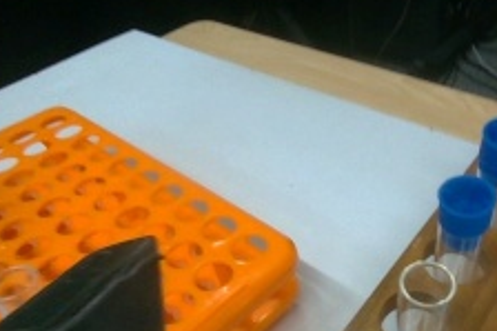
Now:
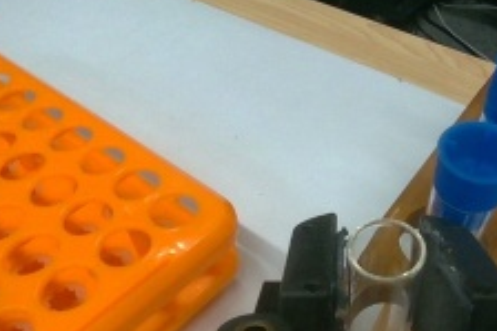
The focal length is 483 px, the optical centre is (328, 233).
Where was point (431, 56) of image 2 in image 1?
[460, 105]
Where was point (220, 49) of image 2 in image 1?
[276, 112]
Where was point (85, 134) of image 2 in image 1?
[177, 190]
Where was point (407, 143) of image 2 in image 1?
[438, 184]
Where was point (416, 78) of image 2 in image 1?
[447, 126]
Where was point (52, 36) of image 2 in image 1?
[138, 109]
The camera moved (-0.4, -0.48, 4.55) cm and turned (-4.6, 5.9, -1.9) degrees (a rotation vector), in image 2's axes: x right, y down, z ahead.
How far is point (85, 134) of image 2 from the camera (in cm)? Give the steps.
In image 1: (177, 190)
Lens distortion: small
With the camera's turn undone = (177, 190) rotated by (4.6, -5.9, 1.9) degrees = (121, 142)
Parallax in x = 121 − 85 = 36 px
Pixels from centre = 121 − 328 = -207 px
Depth = (focal length × move right − pixels from centre × move ahead) ÷ parallax = (483 × (-0.4) − (-207) × 4.55) ÷ 36 = (-193.2 − (-941.85)) ÷ 36 = 748.65 ÷ 36 = 20.8 cm
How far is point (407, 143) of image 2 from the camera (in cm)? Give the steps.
In image 1: (438, 184)
Lens distortion: small
With the camera's turn undone = (438, 184) rotated by (4.6, -5.9, 1.9) degrees = (390, 148)
Parallax in x = 390 − 407 = -17 px
Pixels from centre = 390 − 328 = 62 px
Depth = (focal length × move right − pixels from centre × move ahead) ÷ parallax = (483 × (-0.4) − 62 × 4.55) ÷ (-17) = (-193.2 − 282.1) ÷ (-17) = -475.3 ÷ (-17) = 28.0 cm
